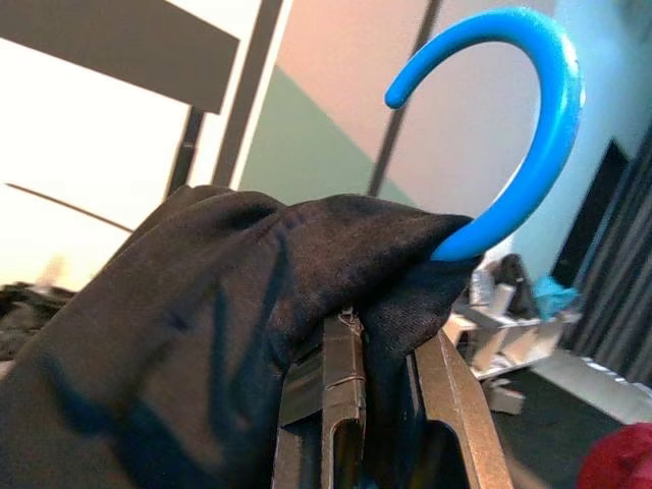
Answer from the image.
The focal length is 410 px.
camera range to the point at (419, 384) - 7 cm
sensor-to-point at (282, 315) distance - 9 cm
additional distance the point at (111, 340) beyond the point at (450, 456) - 5 cm
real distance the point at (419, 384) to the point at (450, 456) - 1 cm
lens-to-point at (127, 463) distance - 10 cm
